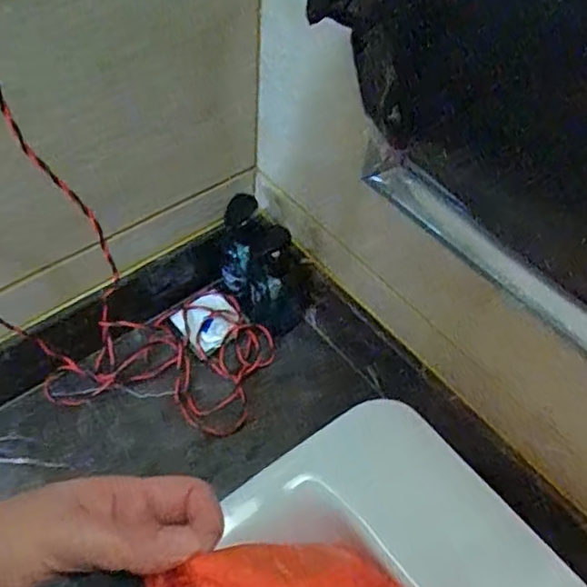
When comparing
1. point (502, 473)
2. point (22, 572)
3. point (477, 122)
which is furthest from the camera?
point (502, 473)

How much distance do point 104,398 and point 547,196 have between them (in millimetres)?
565

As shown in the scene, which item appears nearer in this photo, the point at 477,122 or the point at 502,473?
the point at 477,122

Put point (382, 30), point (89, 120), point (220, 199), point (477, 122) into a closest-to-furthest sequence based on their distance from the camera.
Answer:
point (382, 30), point (477, 122), point (89, 120), point (220, 199)

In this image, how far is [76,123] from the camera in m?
0.60

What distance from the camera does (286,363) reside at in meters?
0.82

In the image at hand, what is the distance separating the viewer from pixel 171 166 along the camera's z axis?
748mm

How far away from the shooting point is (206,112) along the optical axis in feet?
2.41

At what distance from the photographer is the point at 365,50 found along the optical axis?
51.1 centimetres

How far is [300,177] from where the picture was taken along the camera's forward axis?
846mm

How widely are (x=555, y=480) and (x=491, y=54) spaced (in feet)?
1.47

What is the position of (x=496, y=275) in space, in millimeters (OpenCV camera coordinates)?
(210, -18, 641)

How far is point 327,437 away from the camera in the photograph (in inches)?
26.74

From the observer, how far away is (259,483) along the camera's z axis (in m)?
0.64

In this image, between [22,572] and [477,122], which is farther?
[477,122]

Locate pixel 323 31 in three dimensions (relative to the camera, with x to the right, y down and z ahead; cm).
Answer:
(3.2, -28.6, 67.6)

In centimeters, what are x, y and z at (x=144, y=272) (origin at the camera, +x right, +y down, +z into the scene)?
(-19.6, -2.8, 81.4)

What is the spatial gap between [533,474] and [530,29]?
1.530 ft

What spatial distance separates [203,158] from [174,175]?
43mm

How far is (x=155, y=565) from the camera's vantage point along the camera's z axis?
264 mm

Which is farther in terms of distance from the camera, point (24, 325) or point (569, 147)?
point (24, 325)

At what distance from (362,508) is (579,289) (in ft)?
1.11
